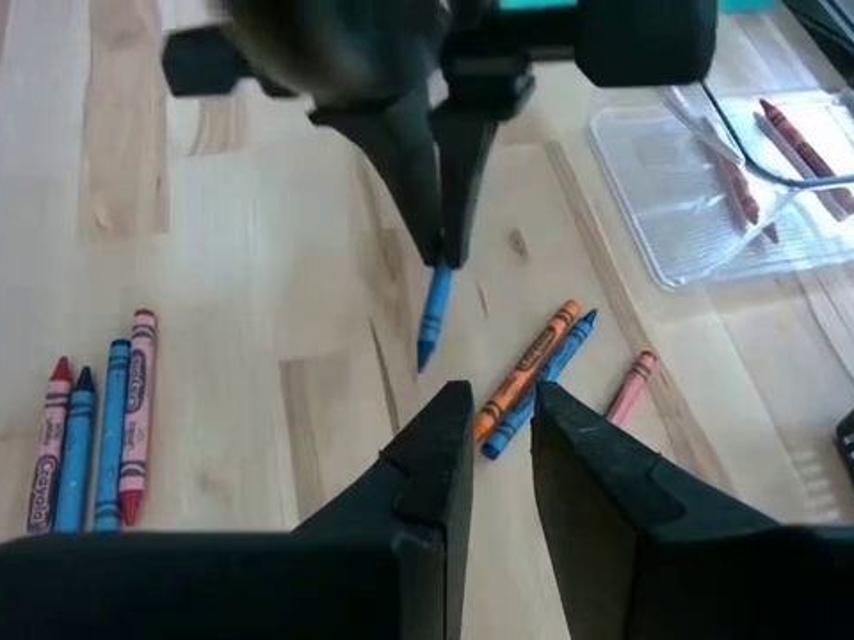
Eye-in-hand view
<question>What translation, sideways and vertical only, points the jaws at the blue crayon at <515, 420>? Reply in plain English.</question>
<answer>Depth aside, aligning with the blue crayon at <515, 420> needs a move of 1.4 cm right and 7.4 cm down.</answer>
<question>Can you see if the orange crayon at <522, 376> is left of the fingertips? Write 1 for yes and 0 for no.</question>
<answer>0</answer>
<question>How far must the jaws travel forward to reach the level of the blue crayon at <515, 420>? Reply in plain English.</question>
<answer>The blue crayon at <515, 420> lies ahead of the gripper tips, along the gripper axis, by 12.5 cm.</answer>
<question>how far in front of the tool tip is the orange crayon at <522, 376>, along the approach
Reply in plain English.</question>
<answer>To be level with the orange crayon at <522, 376>, the gripper must still advance 14.1 cm.</answer>
